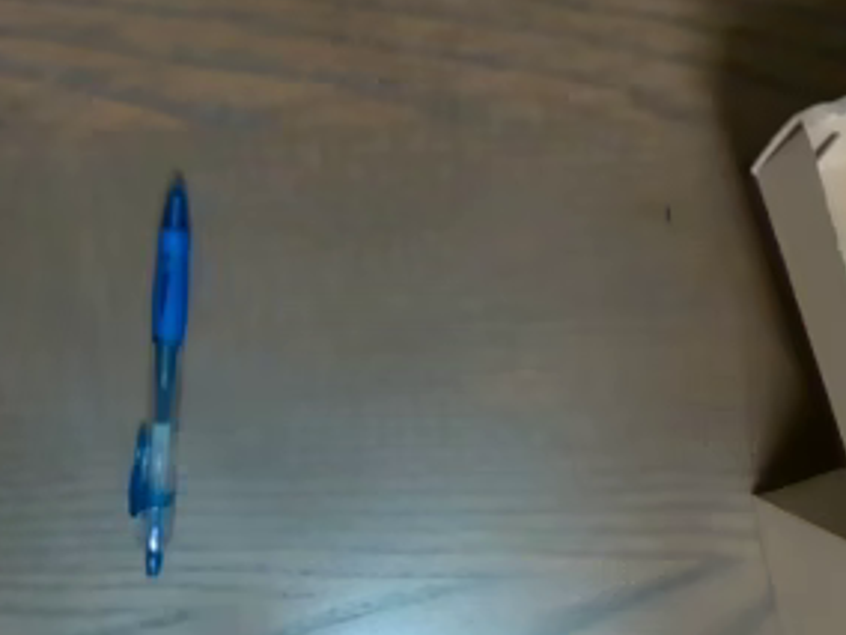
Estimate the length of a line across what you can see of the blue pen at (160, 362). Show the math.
Real size ≈ 14.4 cm
Edge pixels: (146, 573), (172, 186)
Size in pixels = √((172 − 146)² + (573 − 186)²) = 388 px
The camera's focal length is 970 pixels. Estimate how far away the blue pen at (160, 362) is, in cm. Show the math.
Distance from the camera = focal length × real size ÷ size in pixels = 970 × 14.4 ÷ 388 = 36.0 cm
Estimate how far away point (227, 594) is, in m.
0.376
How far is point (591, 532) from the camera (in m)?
0.400
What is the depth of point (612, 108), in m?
0.375
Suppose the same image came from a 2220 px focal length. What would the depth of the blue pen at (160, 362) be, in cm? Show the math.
Distance from the camera = focal length × real size ÷ size in pixels = 2220 × 14.4 ÷ 388 = 82.4 cm
